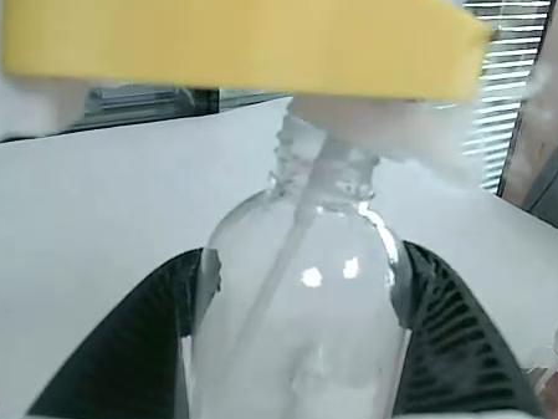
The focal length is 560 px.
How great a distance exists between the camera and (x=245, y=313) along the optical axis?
117 mm

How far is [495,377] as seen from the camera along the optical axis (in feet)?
0.295

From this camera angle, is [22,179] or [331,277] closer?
[331,277]

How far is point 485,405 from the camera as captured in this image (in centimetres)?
8.4

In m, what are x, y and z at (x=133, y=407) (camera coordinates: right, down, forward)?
(-0.022, 0.029, 0.086)

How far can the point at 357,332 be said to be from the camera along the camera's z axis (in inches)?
4.63

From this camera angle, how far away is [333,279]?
114mm

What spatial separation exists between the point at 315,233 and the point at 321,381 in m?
0.032

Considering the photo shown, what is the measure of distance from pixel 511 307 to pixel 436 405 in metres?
0.436

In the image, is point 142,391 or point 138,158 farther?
point 138,158

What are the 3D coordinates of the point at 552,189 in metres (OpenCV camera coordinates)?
(0.291, -0.021, 0.598)

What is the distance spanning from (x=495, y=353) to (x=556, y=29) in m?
0.777

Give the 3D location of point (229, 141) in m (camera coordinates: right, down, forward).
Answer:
(-0.060, -0.082, 0.672)

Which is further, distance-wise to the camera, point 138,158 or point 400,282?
point 138,158

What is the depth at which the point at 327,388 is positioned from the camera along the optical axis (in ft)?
0.395

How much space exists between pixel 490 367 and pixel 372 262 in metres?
0.032

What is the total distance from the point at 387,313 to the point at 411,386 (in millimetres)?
29

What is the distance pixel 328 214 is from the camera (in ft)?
0.370

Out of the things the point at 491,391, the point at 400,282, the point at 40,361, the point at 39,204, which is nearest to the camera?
the point at 491,391

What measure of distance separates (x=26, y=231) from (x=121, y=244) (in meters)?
0.085

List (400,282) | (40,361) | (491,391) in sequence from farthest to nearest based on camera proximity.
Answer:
(40,361) → (400,282) → (491,391)

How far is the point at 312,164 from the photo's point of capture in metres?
0.109

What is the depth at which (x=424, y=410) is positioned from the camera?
8.5cm
